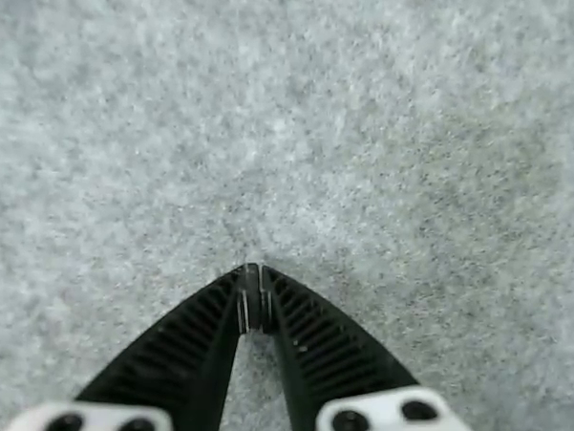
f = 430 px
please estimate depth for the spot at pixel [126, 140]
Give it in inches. The spot at pixel [126, 140] appears at a camera distance of 4.7in.
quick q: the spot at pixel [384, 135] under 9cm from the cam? no
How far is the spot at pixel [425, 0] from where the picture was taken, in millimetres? The spot at pixel [425, 0] sits 119mm from the camera.
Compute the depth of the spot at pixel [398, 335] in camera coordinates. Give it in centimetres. The distance between the lens and the spot at pixel [398, 335] is 14.0cm.
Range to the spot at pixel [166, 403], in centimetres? The distance from the camera to the spot at pixel [166, 403] is 7.8cm.
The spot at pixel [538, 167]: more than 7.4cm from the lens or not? yes
